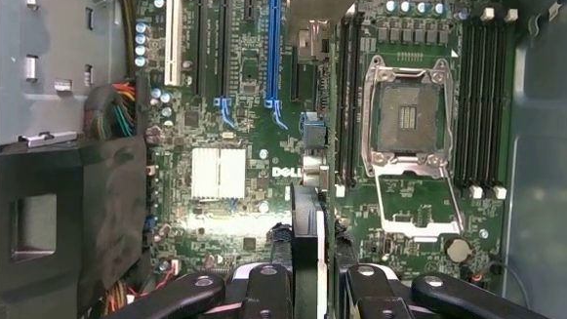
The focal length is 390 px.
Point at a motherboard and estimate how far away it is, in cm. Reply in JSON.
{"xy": [410, 78], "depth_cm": 32.4}
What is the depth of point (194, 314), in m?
0.090
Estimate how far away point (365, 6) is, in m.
0.322
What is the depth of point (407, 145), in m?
0.326
